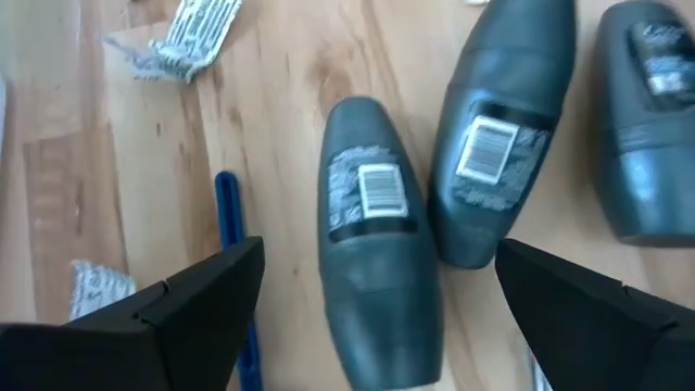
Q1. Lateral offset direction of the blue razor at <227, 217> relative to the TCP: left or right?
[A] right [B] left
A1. [B]

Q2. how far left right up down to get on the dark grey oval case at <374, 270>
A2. 2 millimetres to the left, 10 millimetres down

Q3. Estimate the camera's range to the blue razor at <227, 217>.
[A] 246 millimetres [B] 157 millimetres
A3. [B]

